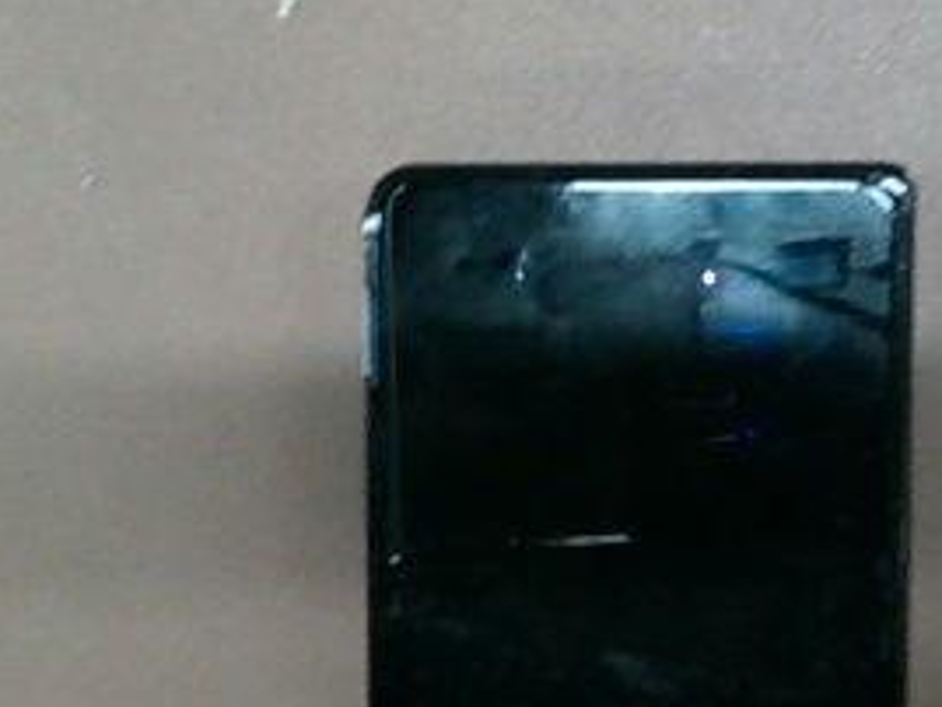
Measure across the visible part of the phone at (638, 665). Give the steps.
Real size ~ 6.8 cm
Opposite edges: (372, 665), (905, 665)
Size in pixels = 905 - 372 = 533 px
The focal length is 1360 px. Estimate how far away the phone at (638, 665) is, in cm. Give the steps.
Depth = focal length * real size / size in pixels = 1360 * 6.8 / 533 = 17.4 cm
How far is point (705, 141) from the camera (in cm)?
18.0
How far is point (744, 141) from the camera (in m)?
0.179
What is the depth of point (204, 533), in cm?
18.9
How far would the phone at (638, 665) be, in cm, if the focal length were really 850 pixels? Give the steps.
Depth = focal length * real size / size in pixels = 850 * 6.8 / 533 = 10.8 cm
